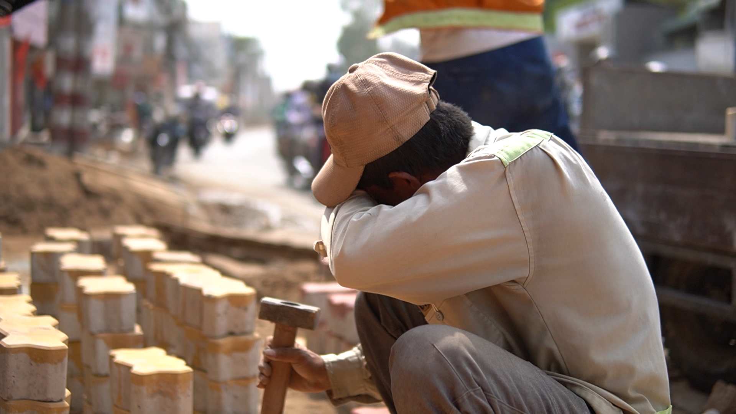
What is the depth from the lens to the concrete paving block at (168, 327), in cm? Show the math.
Edge pixels: (167, 309), (168, 352)
True size parallel to the image plane ≈ 15.8 cm
Size in pixels = √((168 - 167)² + (352 - 309)²) = 43 px
Focal length ≈ 700 px
Depth = focal length × true size / size in pixels = 700 × 15.8 / 43 = 257.2 cm
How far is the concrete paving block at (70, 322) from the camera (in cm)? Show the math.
Edge pixels: (67, 304), (71, 341)
True size parallel to the image plane ≈ 14.0 cm
Size in pixels = √((71 - 67)² + (341 - 304)²) = 37 px
Depth = focal length × true size / size in pixels = 700 × 14.0 / 37 = 264.9 cm
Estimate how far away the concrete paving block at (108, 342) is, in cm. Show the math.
Edge pixels: (81, 345), (143, 345)
True size parallel to the image plane ≈ 20.4 cm
Size in pixels = 143 - 81 = 62 px
Depth = focal length × true size / size in pixels = 700 × 20.4 / 62 = 230.3 cm
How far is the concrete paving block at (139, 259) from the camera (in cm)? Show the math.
Edge pixels: (121, 248), (167, 248)
True size parallel to the image plane ≈ 20.2 cm
Size in pixels = 167 - 121 = 46 px
Depth = focal length × true size / size in pixels = 700 × 20.2 / 46 = 307.4 cm
